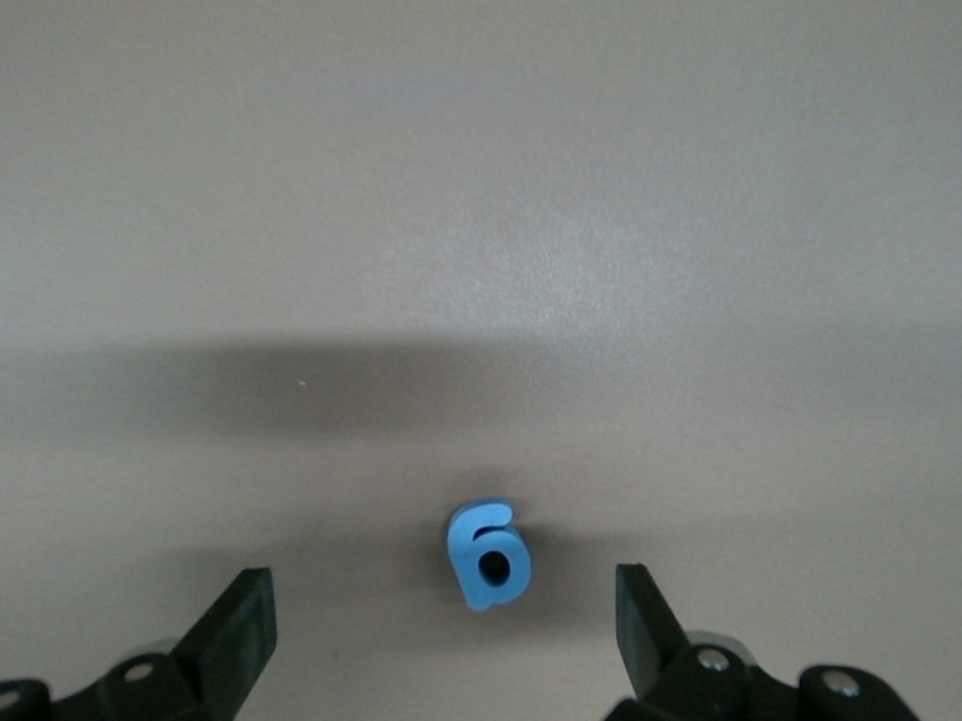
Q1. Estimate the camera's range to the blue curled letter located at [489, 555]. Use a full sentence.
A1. The blue curled letter located at [489, 555] lies at roughly 8 inches from the camera.

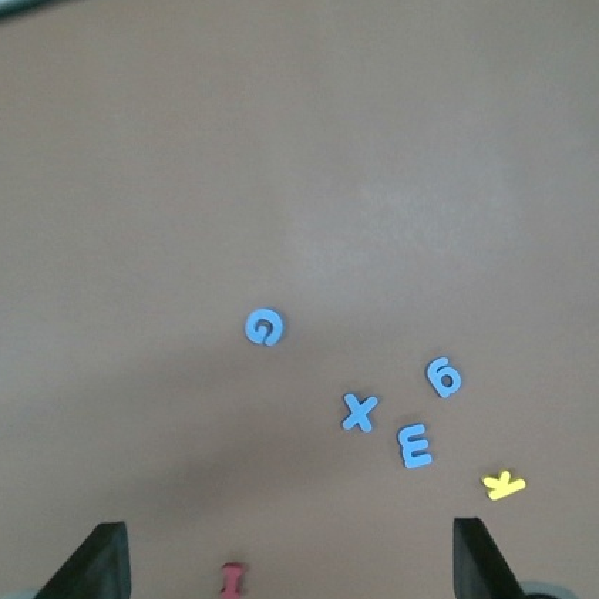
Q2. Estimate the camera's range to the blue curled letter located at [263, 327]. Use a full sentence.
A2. The blue curled letter located at [263, 327] lies at roughly 19 inches from the camera.

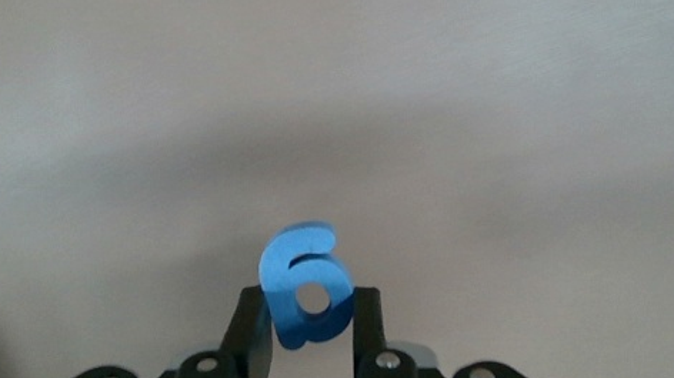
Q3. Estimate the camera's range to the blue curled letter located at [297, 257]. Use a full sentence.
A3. The blue curled letter located at [297, 257] lies at roughly 6 inches from the camera.

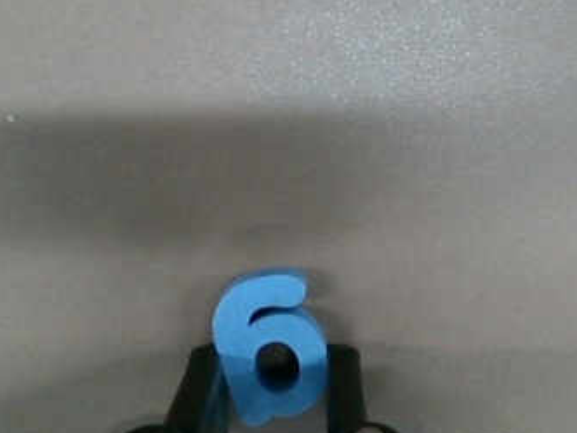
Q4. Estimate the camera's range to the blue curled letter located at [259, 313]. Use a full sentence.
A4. The blue curled letter located at [259, 313] lies at roughly 6 inches from the camera.

